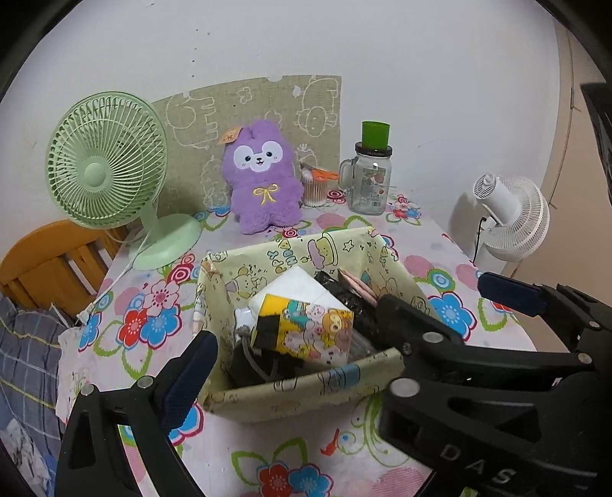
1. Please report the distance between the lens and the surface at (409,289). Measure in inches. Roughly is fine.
Approximately 8 in.
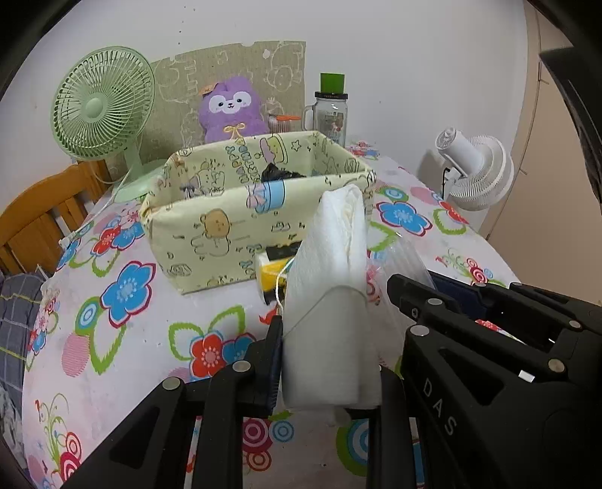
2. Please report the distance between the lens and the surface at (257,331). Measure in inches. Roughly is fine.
Approximately 7 in.
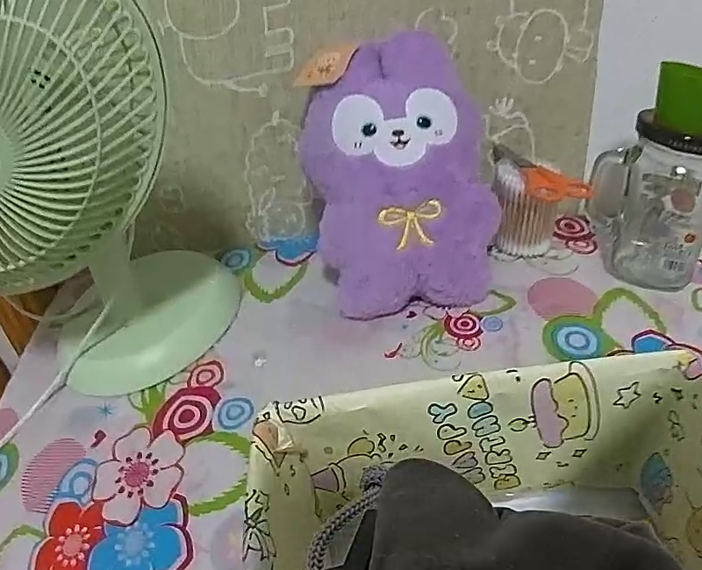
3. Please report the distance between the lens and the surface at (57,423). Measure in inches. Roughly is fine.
Approximately 14 in.
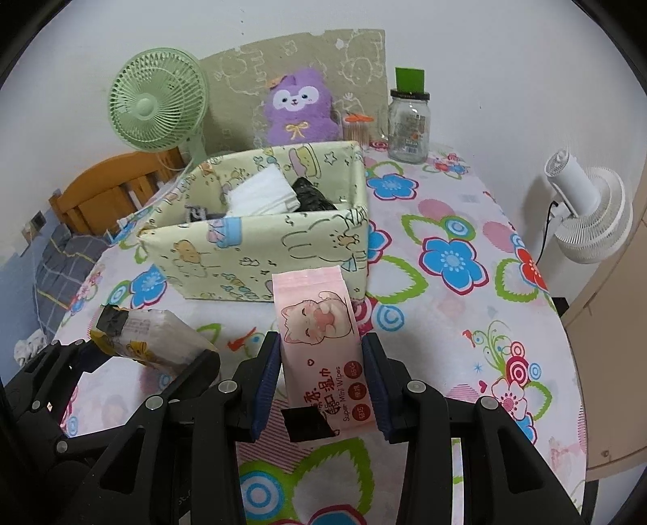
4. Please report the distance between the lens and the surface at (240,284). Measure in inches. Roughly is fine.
Approximately 8 in.
